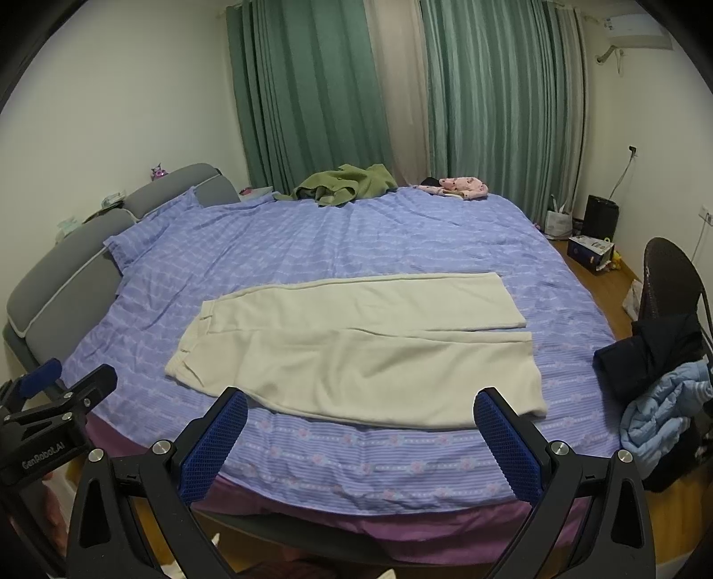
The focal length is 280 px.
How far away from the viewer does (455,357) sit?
0.548 metres

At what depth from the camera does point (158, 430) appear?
44.5 centimetres

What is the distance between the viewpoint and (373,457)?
1.372 feet

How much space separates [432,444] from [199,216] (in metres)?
1.399

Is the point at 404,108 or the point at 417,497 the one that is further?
the point at 404,108

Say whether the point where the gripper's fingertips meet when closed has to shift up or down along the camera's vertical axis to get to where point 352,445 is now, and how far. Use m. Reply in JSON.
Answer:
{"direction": "down", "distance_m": 0.212}

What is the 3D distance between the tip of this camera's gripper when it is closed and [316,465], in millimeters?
377

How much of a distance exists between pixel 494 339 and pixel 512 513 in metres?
0.384

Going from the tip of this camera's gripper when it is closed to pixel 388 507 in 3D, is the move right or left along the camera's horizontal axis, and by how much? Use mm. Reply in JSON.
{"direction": "right", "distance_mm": 45}

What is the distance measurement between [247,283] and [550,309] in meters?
0.945

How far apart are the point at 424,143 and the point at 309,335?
2.139 m

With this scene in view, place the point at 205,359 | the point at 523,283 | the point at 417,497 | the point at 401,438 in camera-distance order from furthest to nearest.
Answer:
the point at 523,283 → the point at 205,359 → the point at 401,438 → the point at 417,497

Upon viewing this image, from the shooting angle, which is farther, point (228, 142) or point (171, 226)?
point (228, 142)

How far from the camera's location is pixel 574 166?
1755mm

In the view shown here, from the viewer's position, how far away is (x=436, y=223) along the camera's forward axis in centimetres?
110.3

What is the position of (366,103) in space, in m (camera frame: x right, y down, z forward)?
(0.042, -1.711, 1.849)

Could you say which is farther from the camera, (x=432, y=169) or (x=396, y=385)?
(x=432, y=169)

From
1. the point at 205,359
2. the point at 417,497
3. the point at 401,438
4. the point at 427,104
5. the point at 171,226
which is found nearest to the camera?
the point at 417,497

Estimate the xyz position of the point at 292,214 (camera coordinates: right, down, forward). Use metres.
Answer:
(-0.364, -0.488, 1.368)

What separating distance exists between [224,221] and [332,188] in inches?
24.51

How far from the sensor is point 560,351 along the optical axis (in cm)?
52.7

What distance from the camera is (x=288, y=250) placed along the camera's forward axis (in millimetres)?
984

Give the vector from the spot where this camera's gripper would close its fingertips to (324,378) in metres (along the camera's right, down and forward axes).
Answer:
(-0.076, 0.113, 0.416)

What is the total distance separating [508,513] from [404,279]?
648 millimetres

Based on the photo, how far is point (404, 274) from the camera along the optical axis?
0.803 m

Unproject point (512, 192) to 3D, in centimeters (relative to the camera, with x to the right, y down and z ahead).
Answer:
(139.2, -104.0, 208.4)

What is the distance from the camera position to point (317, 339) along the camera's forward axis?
0.617 m
